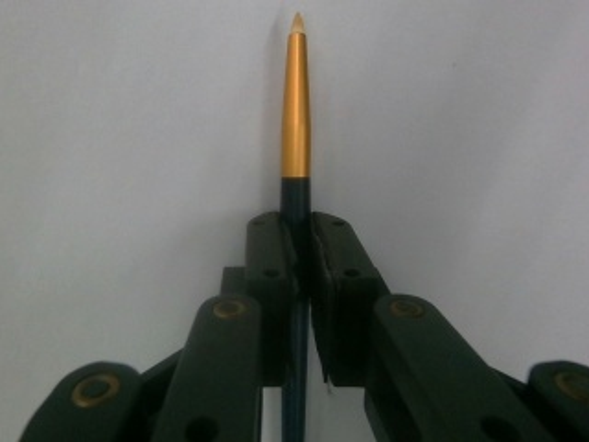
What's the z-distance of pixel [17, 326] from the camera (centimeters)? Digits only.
9.7
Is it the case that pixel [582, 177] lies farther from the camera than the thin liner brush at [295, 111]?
yes
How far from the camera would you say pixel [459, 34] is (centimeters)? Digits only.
11.4
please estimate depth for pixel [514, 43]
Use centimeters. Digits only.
11.7
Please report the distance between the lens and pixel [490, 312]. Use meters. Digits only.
0.125
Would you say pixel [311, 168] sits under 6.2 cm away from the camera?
no
